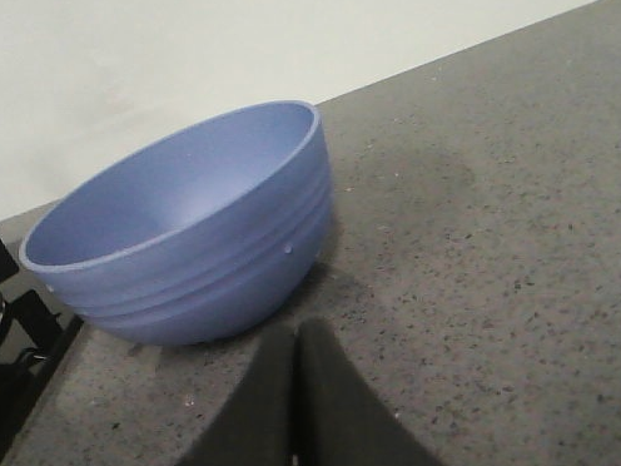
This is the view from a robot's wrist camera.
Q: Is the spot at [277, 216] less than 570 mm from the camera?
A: Yes
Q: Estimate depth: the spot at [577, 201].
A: 274 mm
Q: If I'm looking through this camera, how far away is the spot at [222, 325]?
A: 254 mm
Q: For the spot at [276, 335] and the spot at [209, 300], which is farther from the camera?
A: The spot at [209, 300]
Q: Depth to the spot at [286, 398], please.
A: 87 mm
